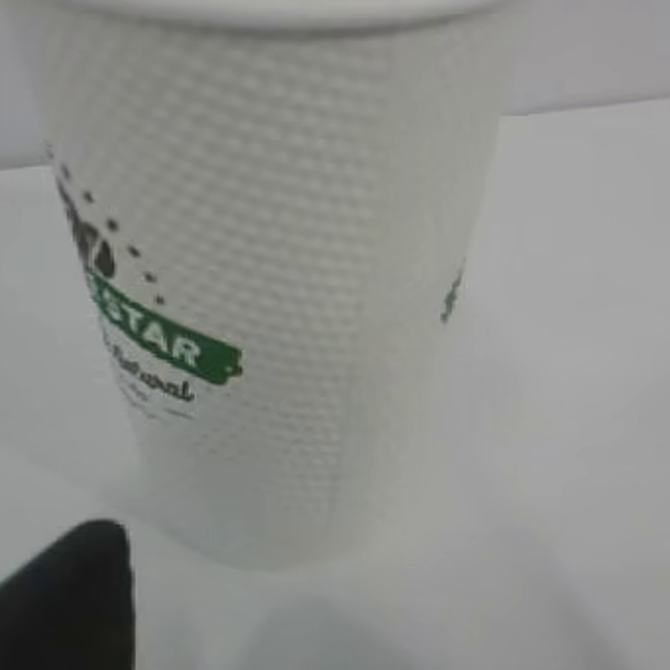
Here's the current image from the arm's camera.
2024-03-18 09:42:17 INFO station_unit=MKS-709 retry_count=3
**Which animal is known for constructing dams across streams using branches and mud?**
The beaver

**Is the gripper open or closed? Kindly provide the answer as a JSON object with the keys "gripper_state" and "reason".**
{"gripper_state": "unknown", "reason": "Only one dark tip is visible at the lower left edge, so the state cannot be determined."}

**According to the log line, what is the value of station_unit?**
MKS-709

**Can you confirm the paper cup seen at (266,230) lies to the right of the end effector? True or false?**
False.

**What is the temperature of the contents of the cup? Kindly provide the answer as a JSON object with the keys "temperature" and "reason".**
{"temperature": null, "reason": "The temperature cannot be determined from a photo."}

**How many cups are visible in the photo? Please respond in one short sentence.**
There is one cup visible in the photo.

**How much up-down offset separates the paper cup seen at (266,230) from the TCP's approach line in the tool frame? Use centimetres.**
Up: 3.8 centimeters.

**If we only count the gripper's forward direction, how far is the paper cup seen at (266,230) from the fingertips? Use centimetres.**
Approximately 3.2 centimeters.

